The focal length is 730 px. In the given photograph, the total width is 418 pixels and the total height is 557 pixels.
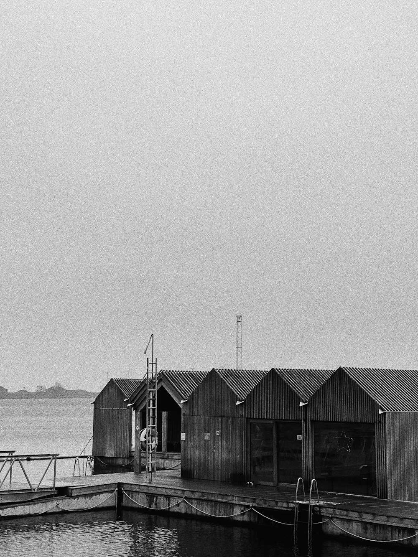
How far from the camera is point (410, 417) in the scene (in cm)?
2405

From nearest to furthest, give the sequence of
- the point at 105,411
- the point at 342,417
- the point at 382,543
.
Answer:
the point at 382,543 < the point at 342,417 < the point at 105,411

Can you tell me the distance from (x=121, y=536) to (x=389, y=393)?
9986 mm

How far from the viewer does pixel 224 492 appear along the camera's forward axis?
981 inches

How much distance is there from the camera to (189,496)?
83.3ft

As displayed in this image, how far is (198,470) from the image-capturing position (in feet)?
96.0

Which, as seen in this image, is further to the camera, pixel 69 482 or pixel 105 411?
pixel 105 411

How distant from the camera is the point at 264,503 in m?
23.3

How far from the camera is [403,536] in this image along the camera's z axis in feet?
65.1

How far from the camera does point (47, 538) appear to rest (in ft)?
73.7

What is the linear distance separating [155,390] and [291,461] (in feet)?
21.1

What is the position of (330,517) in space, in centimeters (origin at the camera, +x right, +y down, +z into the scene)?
(363, 713, 2169)

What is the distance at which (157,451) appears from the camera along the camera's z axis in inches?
1496

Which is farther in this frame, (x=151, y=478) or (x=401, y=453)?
(x=151, y=478)

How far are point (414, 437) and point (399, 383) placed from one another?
8.02 ft

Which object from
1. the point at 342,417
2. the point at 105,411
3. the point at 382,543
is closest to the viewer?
the point at 382,543

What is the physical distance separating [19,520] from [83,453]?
64.8ft

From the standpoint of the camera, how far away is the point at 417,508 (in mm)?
21594

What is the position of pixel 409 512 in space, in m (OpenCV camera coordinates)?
(5.75, 6.73, 20.89)

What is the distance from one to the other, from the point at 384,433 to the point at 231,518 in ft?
19.0

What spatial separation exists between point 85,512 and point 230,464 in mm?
5709

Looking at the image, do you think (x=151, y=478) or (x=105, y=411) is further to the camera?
(x=105, y=411)

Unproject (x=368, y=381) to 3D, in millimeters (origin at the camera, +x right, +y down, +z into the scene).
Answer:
(5500, 3556, 25141)
